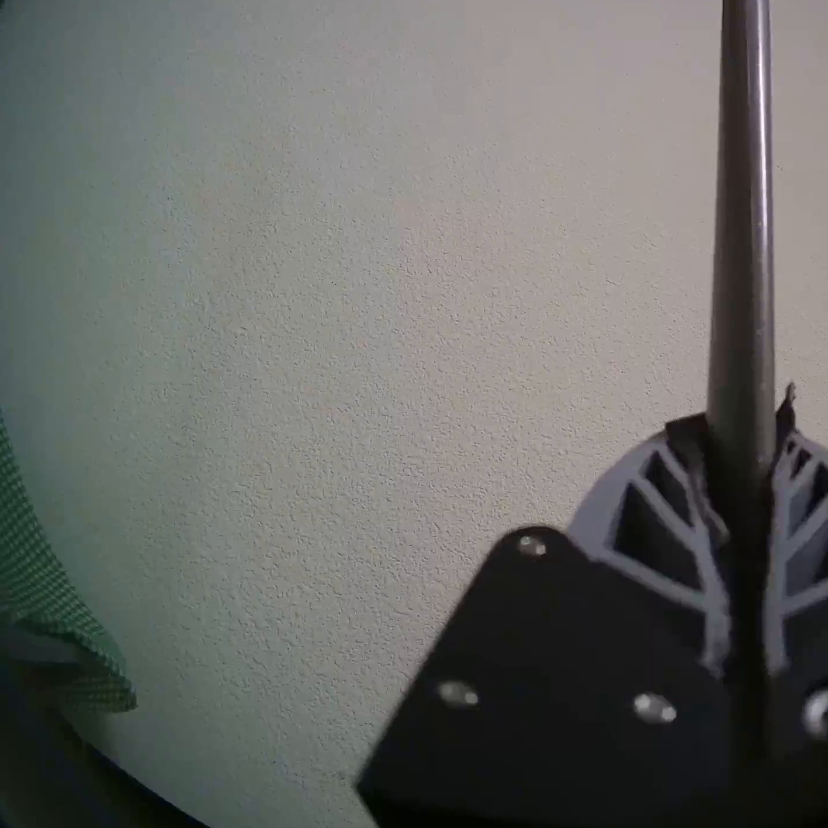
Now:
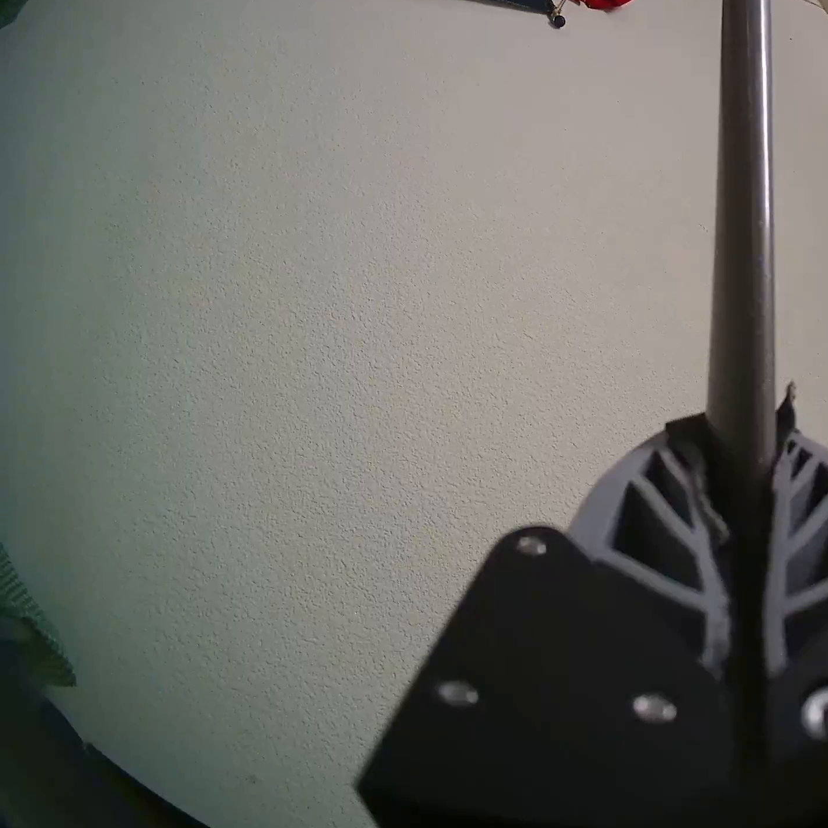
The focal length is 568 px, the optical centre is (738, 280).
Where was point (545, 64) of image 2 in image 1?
[594, 17]
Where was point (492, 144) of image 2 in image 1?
[554, 92]
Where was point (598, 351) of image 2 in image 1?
[681, 294]
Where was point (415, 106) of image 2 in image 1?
[472, 59]
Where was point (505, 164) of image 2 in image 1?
[569, 112]
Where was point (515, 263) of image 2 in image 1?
[589, 209]
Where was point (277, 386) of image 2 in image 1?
[357, 344]
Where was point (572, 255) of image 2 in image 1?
[645, 198]
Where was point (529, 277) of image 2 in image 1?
[604, 222]
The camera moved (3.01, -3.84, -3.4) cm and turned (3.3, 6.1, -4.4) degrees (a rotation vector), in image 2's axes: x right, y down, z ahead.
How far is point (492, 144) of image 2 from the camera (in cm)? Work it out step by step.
Match in image 1: (554, 92)
Lens distortion: small
Corrected for the turn = (554, 92) rotated by (-3.3, -6.1, 4.4) degrees = (503, 105)
Shift in y = 105 - 144 = -39 px
Pixels from centre = 105 - 280 = -175 px
Depth = (focal length * move down - pixels from centre * move ahead) / shift = (568 * (-3.84) - (-175) * (-3.4)) / (-39) = (-2181.12 - 595) / (-39) = -2776.12 / (-39) = 71.2 cm
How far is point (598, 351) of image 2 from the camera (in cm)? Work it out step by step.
Match in image 1: (681, 294)
Lens distortion: small
Corrected for the turn = (681, 294) rotated by (-3.3, -6.1, 4.4) degrees = (617, 320)
Shift in y = 320 - 351 = -31 px
Pixels from centre = 320 - 280 = 40 px
Depth = (focal length * move down - pixels from centre * move ahead) / shift = (568 * (-3.84) - 40 * (-3.4)) / (-31) = (-2181.12 - (-136)) / (-31) = -2045.12 / (-31) = 66.0 cm
